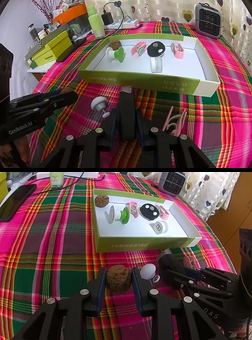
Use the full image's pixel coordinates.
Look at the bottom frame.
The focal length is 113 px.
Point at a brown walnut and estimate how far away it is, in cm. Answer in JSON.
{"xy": [118, 278], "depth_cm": 10.4}
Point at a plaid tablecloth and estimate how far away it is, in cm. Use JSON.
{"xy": [45, 245], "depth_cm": 15.0}
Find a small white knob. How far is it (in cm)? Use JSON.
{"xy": [148, 270], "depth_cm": 14.4}
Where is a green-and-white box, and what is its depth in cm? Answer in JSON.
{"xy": [146, 244], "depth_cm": 17.6}
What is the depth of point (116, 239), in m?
0.151
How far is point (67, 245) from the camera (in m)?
0.162
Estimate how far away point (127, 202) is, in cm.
27.3
